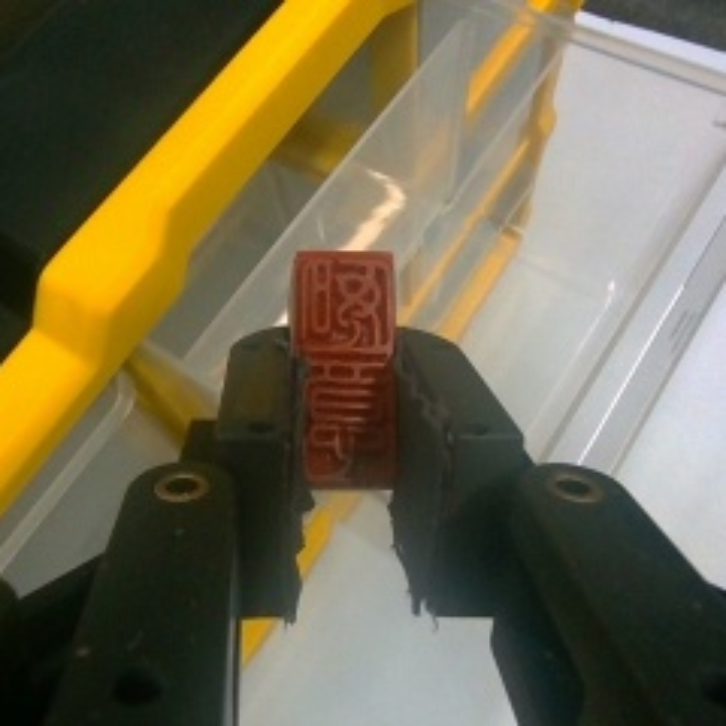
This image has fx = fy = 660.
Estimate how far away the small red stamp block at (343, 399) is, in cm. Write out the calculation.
True size ≈ 3.8 cm
Edge pixels: (343, 252), (343, 485)
Size in the image = 485 - 252 = 233 px
Distance from the camera = focal length * true size / size in the image = 660 * 3.8 / 233 = 10.8 cm
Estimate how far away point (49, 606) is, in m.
0.067
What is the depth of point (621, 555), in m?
0.062
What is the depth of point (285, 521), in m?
0.080
